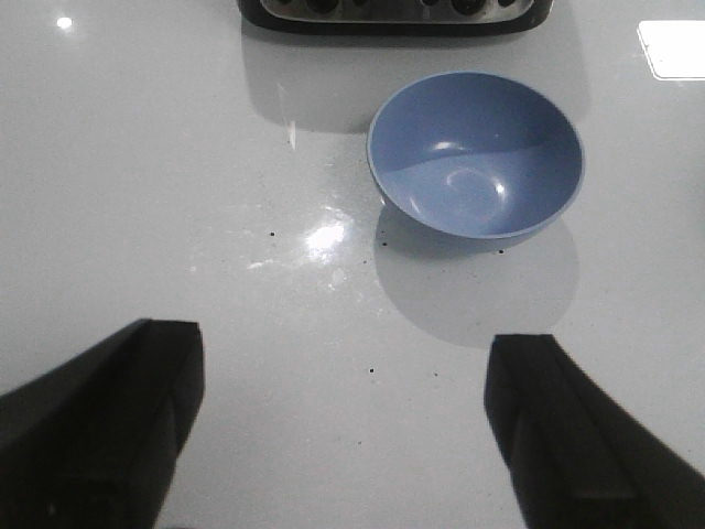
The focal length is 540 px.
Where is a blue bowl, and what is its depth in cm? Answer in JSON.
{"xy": [474, 153], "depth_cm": 40.0}
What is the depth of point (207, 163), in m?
0.41
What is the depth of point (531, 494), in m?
0.09
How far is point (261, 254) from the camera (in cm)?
36.7
